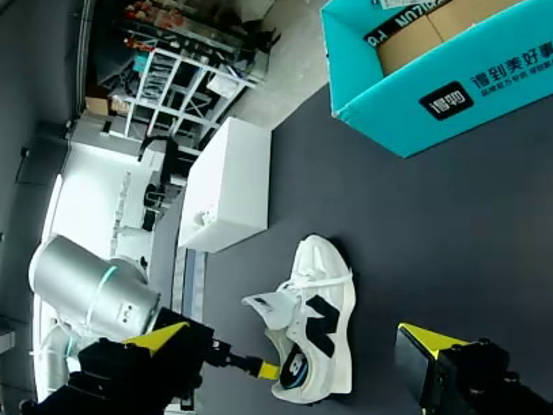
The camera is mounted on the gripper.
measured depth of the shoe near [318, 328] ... 40.7 cm
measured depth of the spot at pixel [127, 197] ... 387.3 cm
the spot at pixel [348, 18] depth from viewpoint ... 45.0 cm
